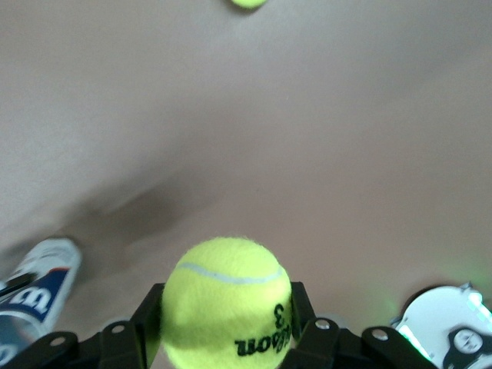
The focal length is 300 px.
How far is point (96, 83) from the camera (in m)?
0.415
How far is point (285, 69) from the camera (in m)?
0.429
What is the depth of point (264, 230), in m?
0.530
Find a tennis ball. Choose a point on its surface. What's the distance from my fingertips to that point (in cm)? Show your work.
Where the fingertips would meet: at (228, 294), depth ≈ 16.4 cm
Tennis ball: at (227, 309), depth ≈ 12.5 cm
Forward = object depth - fingertip depth = 12.5 - 16.4 = -3.9 cm
Right of the fingertips ≈ 0.2 cm
Down from the fingertips ≈ -0.8 cm
Total distance = √(forward² + right² + down²) = √((-3.9)² + 0.2² + (-0.8)²) = 4.0 cm
